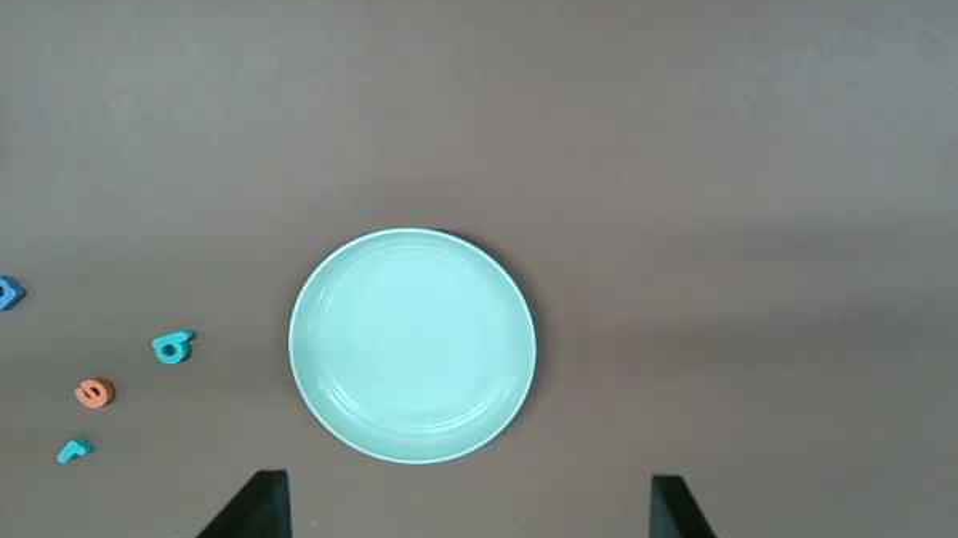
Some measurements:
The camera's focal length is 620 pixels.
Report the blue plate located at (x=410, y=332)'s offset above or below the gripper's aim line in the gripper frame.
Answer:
38 millimetres down
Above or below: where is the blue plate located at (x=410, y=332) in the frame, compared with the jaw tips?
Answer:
Above
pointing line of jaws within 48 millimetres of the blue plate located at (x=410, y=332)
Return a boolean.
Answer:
False
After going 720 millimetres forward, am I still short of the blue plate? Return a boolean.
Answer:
False
